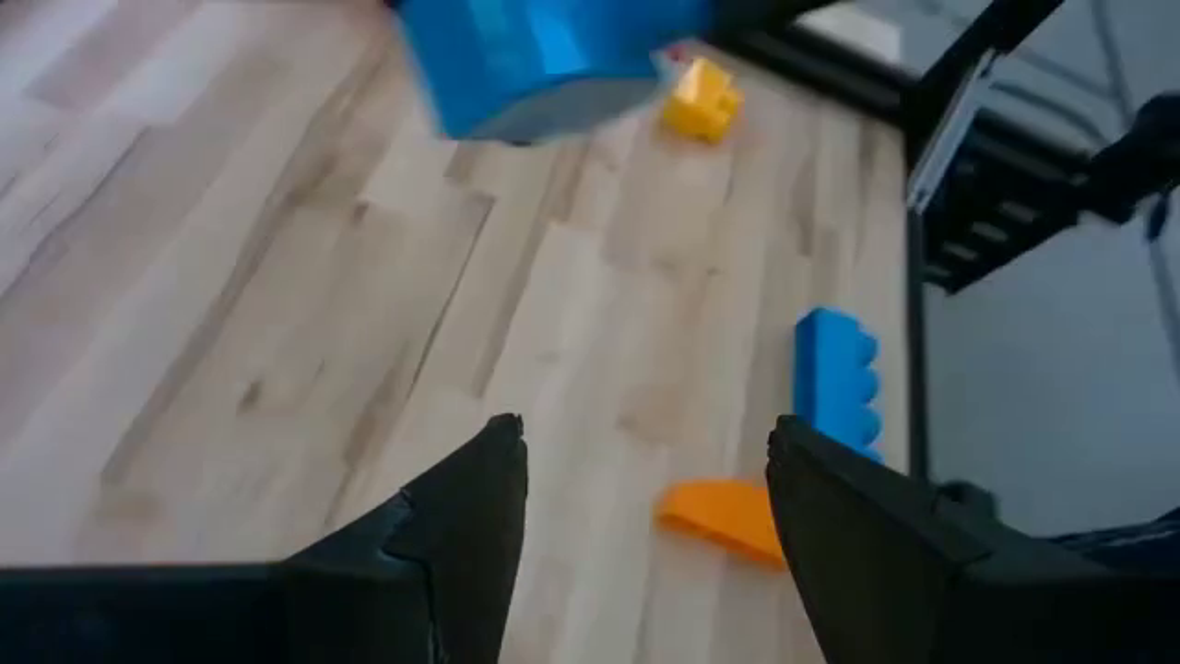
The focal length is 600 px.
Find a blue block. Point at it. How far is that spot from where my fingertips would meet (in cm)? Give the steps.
Where the fingertips would meet: pixel (650, 442), depth ≈ 11.0 cm
Blue block: pixel (834, 343), depth ≈ 44.4 cm
Forward = object depth - fingertip depth = 44.4 - 11.0 = 33.4 cm
Right of the fingertips ≈ 16.8 cm
Down from the fingertips ≈ -1.5 cm
Total distance = √(forward² + right² + down²) = √(33.4² + 16.8² + (-1.5)²) = 37.4 cm
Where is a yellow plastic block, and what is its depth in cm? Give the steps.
Pixel: (703, 107)
Edges: (686, 135), (722, 70)
Span in the image = √((722 - 686)² + (135 - 70)²) = 74 px
True span ≈ 7.0 cm
Depth = focal length × true span / span in the image = 600 × 7.0 / 74 = 56.8 cm
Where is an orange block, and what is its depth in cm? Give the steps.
Pixel: (714, 509)
Edges: (718, 543), (742, 481)
Span in the image = √((742 - 718)² + (543 - 481)²) = 66 px
True span ≈ 4.0 cm
Depth = focal length × true span / span in the image = 600 × 4.0 / 66 = 36.4 cm
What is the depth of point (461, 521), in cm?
6.8
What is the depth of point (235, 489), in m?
0.33
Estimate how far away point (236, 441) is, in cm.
33.5
